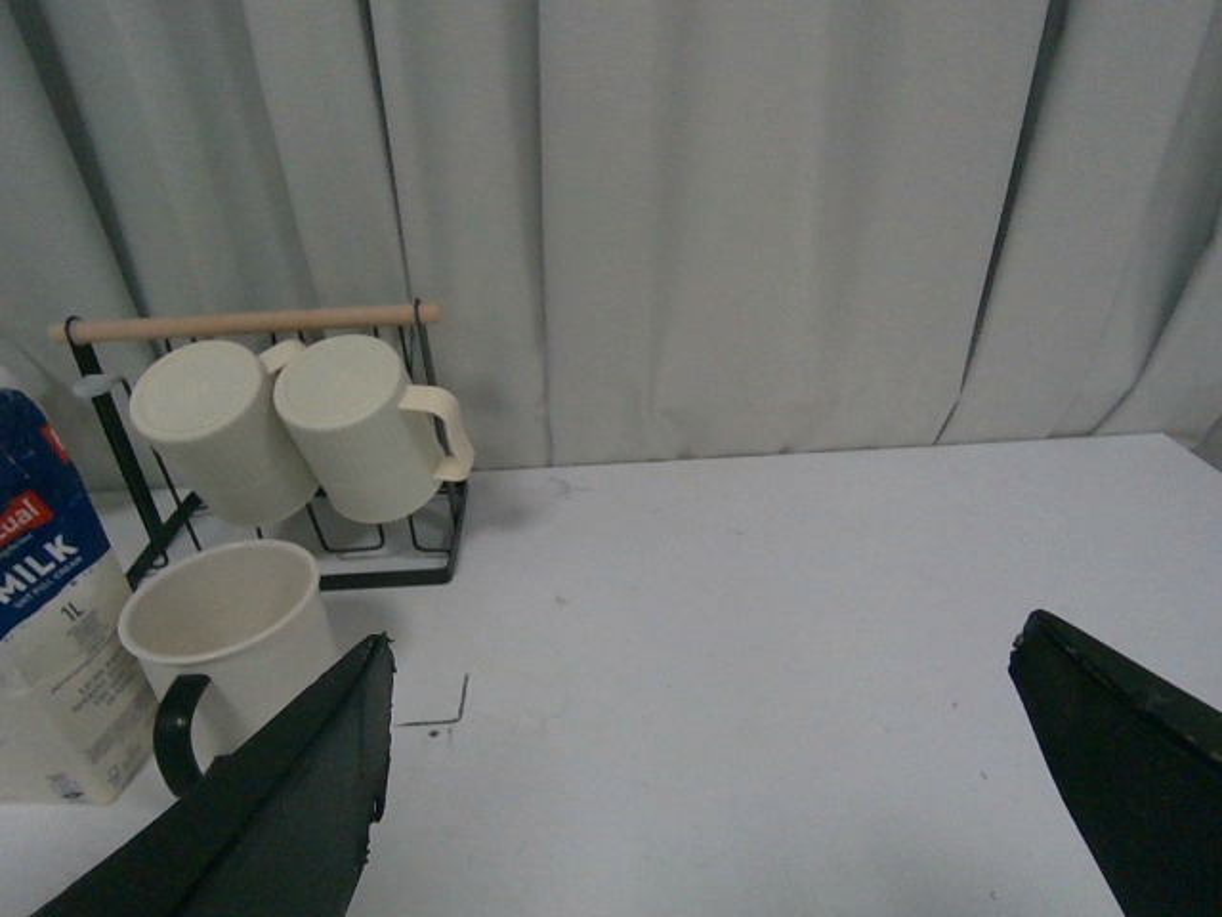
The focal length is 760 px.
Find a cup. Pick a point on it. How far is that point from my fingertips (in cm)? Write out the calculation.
Where the fingertips would meet: at (672, 638), depth ≈ 10.0 cm
Cup: at (350, 405), depth ≈ 42.2 cm
Ahead = object depth − fingertip depth = 42.2 − 10.0 = 32.2 cm
Right of the fingertips ≈ -15.4 cm
Down from the fingertips ≈ -5.7 cm
Distance = √(ahead² + right² + down²) = √(32.2² + (-15.4)² + (-5.7)²) = 36.1 cm
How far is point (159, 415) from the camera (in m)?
0.421
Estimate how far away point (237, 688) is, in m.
0.356
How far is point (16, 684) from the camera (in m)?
0.330
